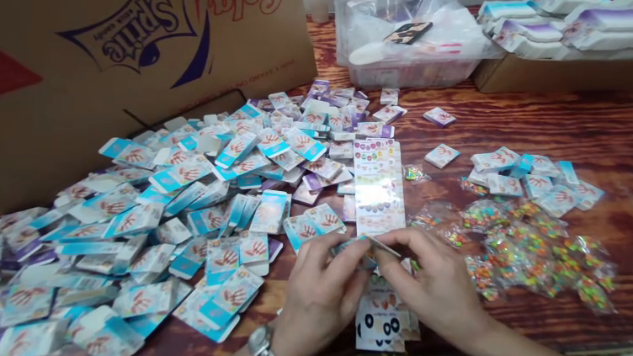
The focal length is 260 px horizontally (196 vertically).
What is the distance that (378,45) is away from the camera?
0.429 metres

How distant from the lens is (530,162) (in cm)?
43.0

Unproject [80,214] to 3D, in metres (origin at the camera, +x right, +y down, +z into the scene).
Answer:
(-0.343, 0.063, 0.439)

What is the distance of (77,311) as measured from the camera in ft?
1.475

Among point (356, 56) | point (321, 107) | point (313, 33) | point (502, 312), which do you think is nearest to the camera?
point (502, 312)

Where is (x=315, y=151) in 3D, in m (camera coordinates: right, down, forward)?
(0.000, -0.060, 0.440)

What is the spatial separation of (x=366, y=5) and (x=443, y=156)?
1.898ft

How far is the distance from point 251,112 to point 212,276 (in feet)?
1.197

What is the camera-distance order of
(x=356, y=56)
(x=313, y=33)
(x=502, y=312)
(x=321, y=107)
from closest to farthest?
(x=502, y=312) → (x=356, y=56) → (x=321, y=107) → (x=313, y=33)

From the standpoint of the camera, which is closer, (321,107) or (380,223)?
(380,223)

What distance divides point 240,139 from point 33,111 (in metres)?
0.579

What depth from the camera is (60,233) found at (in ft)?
1.426

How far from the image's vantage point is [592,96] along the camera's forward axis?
1.791 feet

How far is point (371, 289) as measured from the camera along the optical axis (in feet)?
1.266

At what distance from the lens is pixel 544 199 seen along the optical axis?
430mm

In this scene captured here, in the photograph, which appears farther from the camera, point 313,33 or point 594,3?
point 313,33

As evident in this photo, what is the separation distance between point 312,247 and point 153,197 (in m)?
0.263

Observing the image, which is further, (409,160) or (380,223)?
(409,160)

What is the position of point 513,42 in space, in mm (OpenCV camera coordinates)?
(399, -358, 439)

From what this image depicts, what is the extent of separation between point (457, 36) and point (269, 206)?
0.589 m

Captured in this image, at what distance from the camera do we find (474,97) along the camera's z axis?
0.583m

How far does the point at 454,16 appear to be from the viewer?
51.7 cm

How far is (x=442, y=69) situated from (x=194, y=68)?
0.521m
